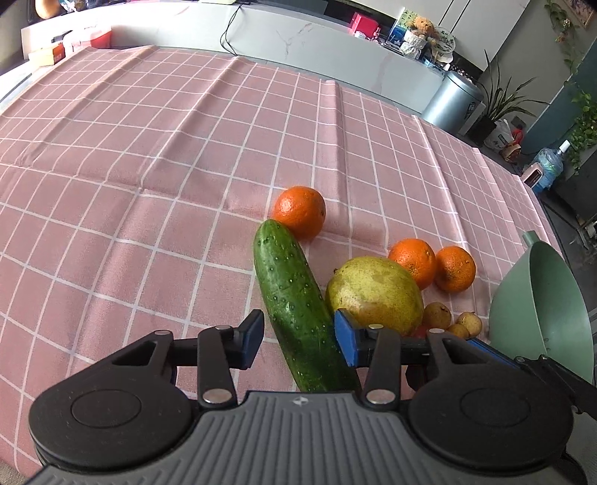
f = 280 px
Tell me if the cucumber at pixel <298, 313> is nearer to the camera than 0.4 metres. (yes/no)
=> yes
Estimate the real-world distance between the cucumber at pixel <298, 313> and the point at <221, 375>. Use meters.
=> 0.092
How far is the point at <102, 224> away from the point at <92, 104> in meters?
=> 0.210
Let me know the depth of the point at <92, 104>. Use meters.
=> 0.246
